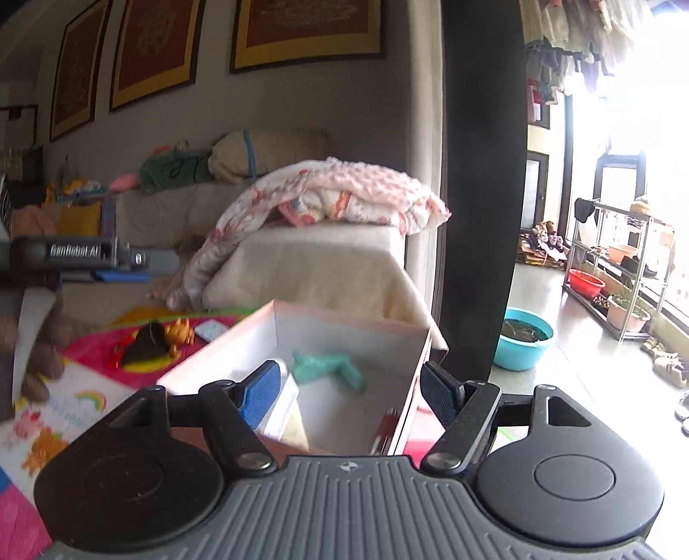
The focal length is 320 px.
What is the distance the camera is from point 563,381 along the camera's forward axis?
1.139 metres

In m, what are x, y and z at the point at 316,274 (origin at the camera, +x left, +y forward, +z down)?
(0.047, 0.478, -0.023)

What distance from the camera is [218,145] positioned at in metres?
1.057

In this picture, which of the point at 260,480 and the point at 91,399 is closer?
the point at 260,480

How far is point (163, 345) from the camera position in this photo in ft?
1.194

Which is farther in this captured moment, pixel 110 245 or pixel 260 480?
pixel 110 245

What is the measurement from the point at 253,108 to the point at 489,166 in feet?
3.260

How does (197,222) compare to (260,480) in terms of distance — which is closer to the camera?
(260,480)

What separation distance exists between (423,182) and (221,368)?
62.3 centimetres

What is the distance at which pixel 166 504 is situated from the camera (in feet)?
0.127

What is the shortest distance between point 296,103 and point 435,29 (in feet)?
2.349

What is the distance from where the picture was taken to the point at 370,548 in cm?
3.5

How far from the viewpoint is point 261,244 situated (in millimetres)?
483

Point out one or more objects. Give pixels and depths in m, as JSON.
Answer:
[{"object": "red toy", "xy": [119, 351], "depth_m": 0.355}, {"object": "small card", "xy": [211, 330], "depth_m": 0.437}, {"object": "pink box", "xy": [345, 321], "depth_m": 0.363}, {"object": "teal basin", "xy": [522, 347], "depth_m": 1.134}, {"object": "orange toy", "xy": [181, 332], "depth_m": 0.380}, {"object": "pink blanket", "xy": [340, 198], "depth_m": 0.496}]

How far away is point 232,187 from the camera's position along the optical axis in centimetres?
110.6

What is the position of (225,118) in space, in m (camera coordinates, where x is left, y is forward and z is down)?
(0.554, 1.219, -0.770)

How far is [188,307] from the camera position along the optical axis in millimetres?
583

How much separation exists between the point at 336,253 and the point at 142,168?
1154mm
